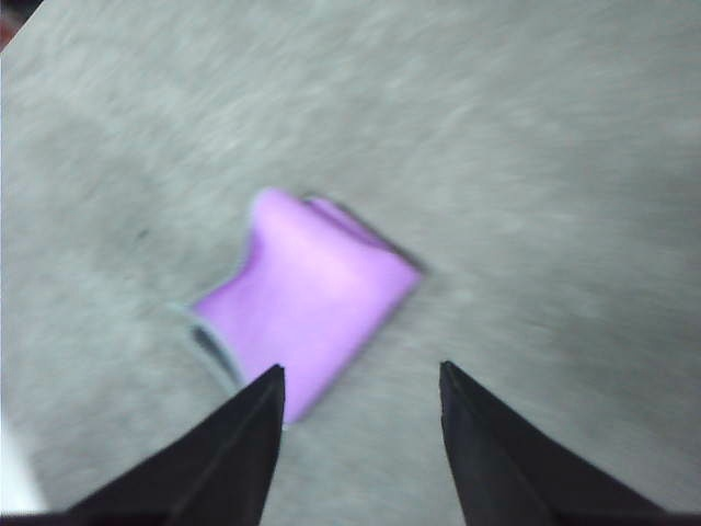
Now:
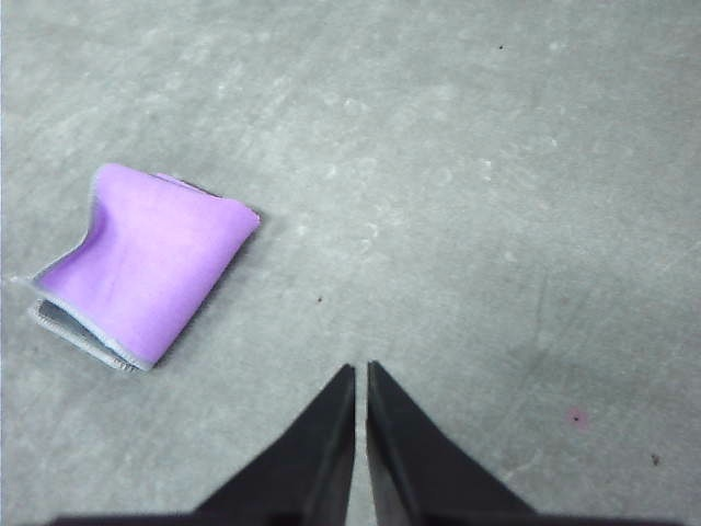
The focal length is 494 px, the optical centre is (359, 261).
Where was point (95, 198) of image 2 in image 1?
[253, 226]
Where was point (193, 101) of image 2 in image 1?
[356, 104]
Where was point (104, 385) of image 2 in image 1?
hidden
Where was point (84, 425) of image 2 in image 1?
hidden
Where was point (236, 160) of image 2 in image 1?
[397, 189]
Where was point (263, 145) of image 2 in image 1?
[430, 174]
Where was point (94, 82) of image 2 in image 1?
[257, 67]
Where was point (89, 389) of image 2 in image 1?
hidden
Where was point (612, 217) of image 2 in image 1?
out of view
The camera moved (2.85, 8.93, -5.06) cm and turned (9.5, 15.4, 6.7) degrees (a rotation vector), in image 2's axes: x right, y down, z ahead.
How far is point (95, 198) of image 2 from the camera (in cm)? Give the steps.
Match in image 1: (253, 226)
Lens distortion: small
Corrected for the turn = (253, 226) rotated by (-9.5, -15.4, -6.7) degrees = (102, 331)
Shift in y = 331 − 198 = 133 px
Pixels from centre = 331 − 261 = 70 px
Depth = (focal length × move down − pixels from centre × move ahead) / shift = (494 × 8.93 − 70 × (-5.06)) / 133 = (4411.42 − (-354.2)) / 133 = 4765.62 / 133 = 35.8 cm
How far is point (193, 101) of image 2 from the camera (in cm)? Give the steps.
Match in image 1: (356, 104)
Lens distortion: small
Corrected for the turn = (356, 104) rotated by (-9.5, -15.4, -6.7) degrees = (208, 195)
Shift in y = 195 − 101 = 94 px
Pixels from centre = 195 − 261 = -66 px
Depth = (focal length × move down − pixels from centre × move ahead) / shift = (494 × 8.93 − (-66) × (-5.06)) / 94 = (4411.42 − 333.96) / 94 = 4077.46 / 94 = 43.4 cm
